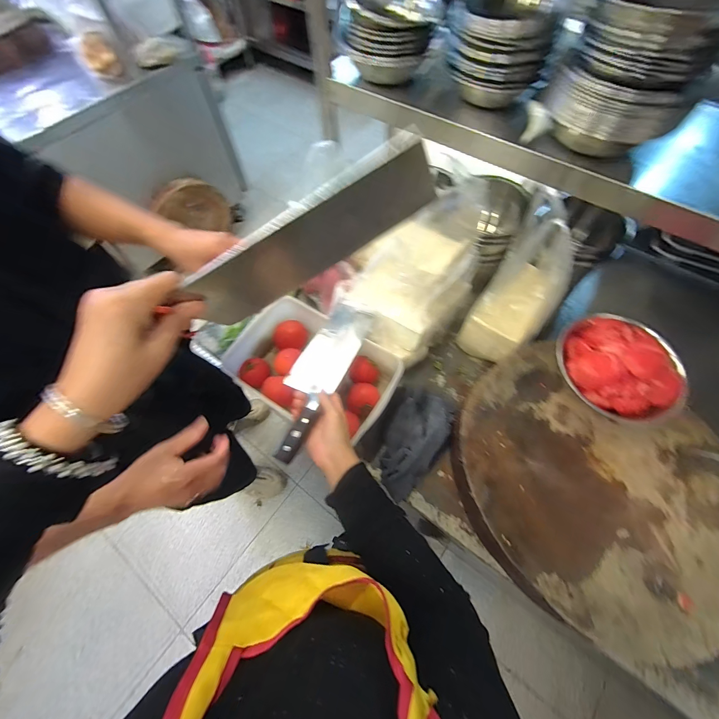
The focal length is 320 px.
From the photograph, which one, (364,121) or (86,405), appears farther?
(364,121)

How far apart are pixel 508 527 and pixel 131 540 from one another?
1.364 m

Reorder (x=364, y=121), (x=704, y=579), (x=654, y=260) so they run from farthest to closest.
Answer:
(x=654, y=260) → (x=364, y=121) → (x=704, y=579)

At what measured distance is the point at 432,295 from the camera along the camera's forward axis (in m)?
0.587

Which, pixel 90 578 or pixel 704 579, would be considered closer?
pixel 704 579

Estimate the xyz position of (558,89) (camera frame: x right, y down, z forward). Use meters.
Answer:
(0.282, -0.382, 0.453)

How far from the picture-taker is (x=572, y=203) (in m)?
0.637

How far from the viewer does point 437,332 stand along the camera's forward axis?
64.9cm

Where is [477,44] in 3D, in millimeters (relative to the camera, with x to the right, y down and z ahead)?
(179, -478, 486)

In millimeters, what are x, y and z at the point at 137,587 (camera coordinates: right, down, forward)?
(-794, 816, 1144)

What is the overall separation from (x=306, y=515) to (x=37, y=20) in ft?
7.202

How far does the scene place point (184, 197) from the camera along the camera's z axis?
1466mm

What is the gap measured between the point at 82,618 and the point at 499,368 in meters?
1.587

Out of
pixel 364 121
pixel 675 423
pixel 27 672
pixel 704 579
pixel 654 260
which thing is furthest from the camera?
pixel 27 672

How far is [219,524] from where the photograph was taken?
121.5 centimetres

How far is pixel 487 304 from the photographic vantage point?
0.576 metres

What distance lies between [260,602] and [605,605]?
0.436 metres

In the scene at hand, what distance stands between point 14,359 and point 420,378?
0.597 m

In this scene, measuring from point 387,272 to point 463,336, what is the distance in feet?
0.658

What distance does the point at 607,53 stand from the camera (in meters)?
0.409

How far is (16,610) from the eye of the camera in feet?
3.570

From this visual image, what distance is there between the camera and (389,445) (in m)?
0.576

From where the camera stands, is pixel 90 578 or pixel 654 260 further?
pixel 90 578
